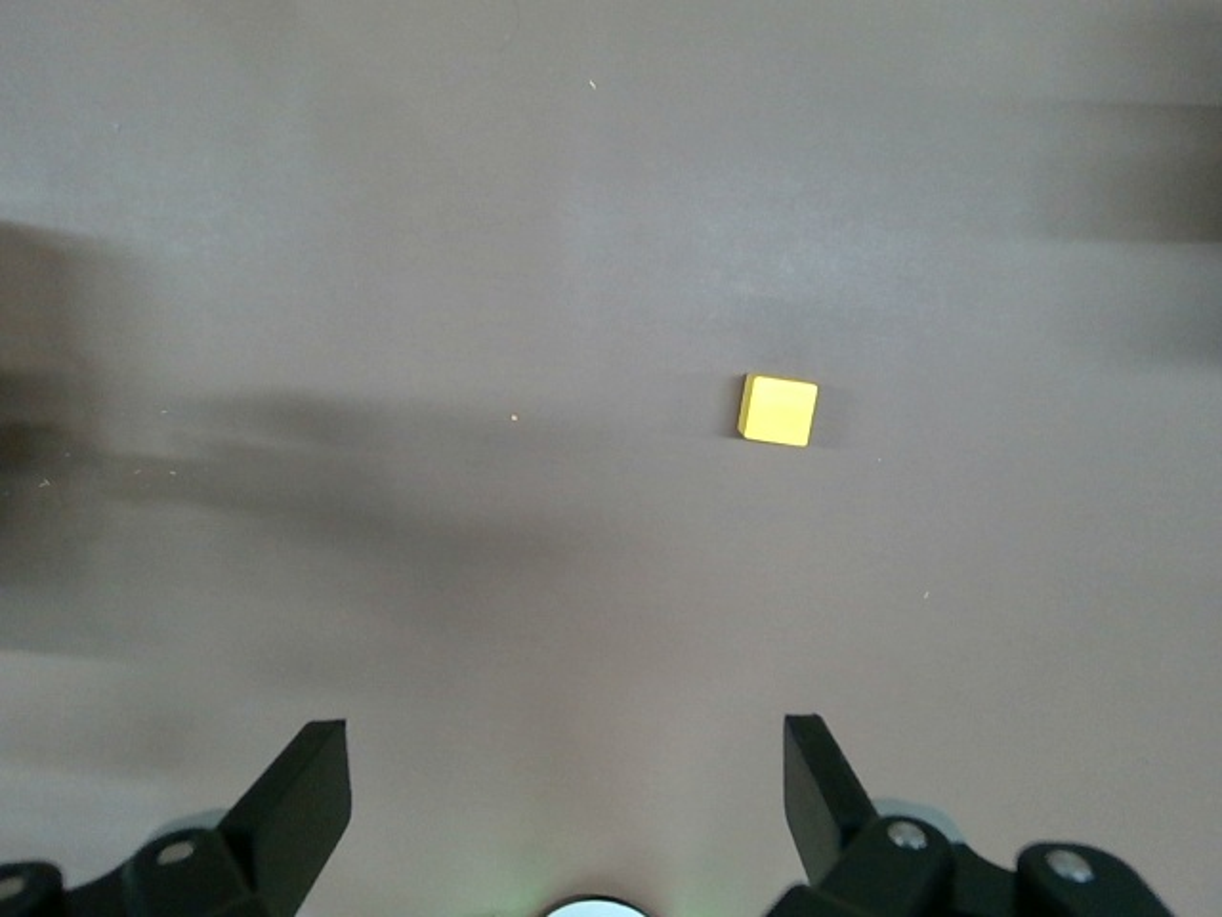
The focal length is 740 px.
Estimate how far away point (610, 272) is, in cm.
61.2
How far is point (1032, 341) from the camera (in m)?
0.604
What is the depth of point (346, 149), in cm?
60.4
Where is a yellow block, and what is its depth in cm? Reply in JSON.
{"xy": [781, 407], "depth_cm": 57.8}
